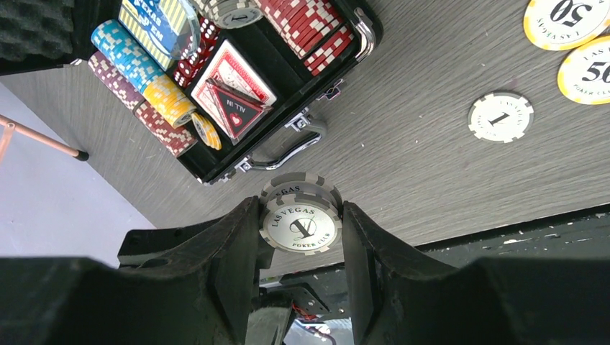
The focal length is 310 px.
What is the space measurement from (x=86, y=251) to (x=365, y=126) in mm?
679

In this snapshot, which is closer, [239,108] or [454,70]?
[454,70]

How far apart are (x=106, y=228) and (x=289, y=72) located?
647 mm

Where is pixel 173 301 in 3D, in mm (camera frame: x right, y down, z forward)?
(-23, 22, 54)

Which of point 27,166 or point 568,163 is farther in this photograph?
point 27,166

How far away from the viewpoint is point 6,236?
1.941 feet

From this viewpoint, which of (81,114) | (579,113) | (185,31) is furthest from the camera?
(81,114)

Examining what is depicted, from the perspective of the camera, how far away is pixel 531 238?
261 millimetres

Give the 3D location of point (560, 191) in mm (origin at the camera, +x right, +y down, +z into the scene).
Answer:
(188, 13, 227)

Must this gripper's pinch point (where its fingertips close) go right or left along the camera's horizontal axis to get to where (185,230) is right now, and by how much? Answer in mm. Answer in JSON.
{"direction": "left", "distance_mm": 77}

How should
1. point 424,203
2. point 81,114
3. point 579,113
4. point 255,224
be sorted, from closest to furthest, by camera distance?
point 255,224 → point 579,113 → point 424,203 → point 81,114

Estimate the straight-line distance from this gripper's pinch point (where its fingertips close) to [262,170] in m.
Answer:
0.244

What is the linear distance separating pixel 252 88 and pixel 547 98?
0.721ft

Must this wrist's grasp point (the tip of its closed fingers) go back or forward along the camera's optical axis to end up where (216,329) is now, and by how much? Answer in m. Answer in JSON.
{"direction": "back", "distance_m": 0.070}

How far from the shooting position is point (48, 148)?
0.680m

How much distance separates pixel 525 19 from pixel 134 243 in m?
0.276

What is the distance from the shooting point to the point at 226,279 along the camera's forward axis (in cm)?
9.0

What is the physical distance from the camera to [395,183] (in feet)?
0.976

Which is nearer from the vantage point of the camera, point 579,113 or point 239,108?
point 579,113

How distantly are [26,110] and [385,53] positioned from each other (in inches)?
30.59

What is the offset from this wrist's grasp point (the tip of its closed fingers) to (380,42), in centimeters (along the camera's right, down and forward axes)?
(5.4, -10.7, 6.4)

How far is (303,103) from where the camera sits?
0.819ft

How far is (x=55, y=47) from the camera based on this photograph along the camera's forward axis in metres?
0.335

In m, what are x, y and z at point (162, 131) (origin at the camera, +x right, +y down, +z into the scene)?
(-0.166, -0.049, 0.356)

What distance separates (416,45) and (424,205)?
15.0 cm

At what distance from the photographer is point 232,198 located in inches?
18.15

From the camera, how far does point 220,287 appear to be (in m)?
0.083
